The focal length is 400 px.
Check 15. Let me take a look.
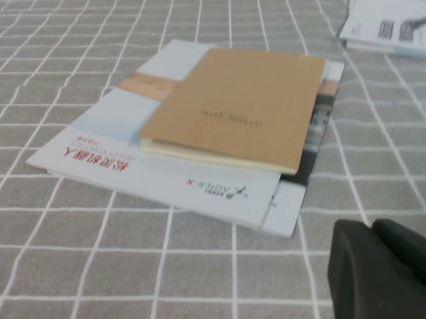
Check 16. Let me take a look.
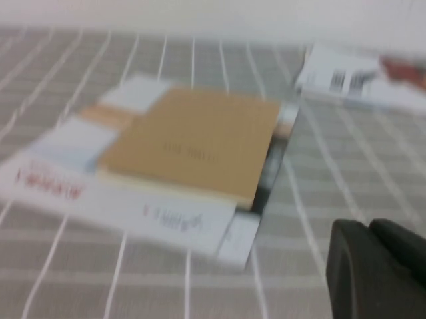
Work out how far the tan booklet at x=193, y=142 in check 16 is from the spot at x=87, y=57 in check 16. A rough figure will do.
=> The distance from the tan booklet at x=193, y=142 in check 16 to the spot at x=87, y=57 in check 16 is 0.30 metres.
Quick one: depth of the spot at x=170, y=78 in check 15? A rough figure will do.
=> As far as I can tell, the spot at x=170, y=78 in check 15 is 0.46 metres from the camera.
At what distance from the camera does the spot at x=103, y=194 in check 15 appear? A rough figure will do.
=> The distance between the camera and the spot at x=103, y=194 in check 15 comes out to 0.33 metres.
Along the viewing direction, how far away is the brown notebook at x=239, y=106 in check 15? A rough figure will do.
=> The scene depth at the brown notebook at x=239, y=106 in check 15 is 0.39 metres.
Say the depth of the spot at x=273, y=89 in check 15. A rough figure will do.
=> The range from the camera to the spot at x=273, y=89 in check 15 is 0.42 metres.
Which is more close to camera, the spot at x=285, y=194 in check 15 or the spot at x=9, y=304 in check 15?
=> Between the spot at x=285, y=194 in check 15 and the spot at x=9, y=304 in check 15, the one that comes first in depth is the spot at x=9, y=304 in check 15.
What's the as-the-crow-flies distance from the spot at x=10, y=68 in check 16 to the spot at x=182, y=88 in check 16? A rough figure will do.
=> The distance separating the spot at x=10, y=68 in check 16 and the spot at x=182, y=88 in check 16 is roughly 0.24 metres.
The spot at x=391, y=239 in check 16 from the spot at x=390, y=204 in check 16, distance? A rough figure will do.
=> From the spot at x=391, y=239 in check 16 to the spot at x=390, y=204 in check 16 it is 0.28 metres.
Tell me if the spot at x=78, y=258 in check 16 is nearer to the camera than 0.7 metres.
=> Yes.
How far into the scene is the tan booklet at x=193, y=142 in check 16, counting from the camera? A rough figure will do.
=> The tan booklet at x=193, y=142 in check 16 lies at roughly 0.39 metres from the camera.
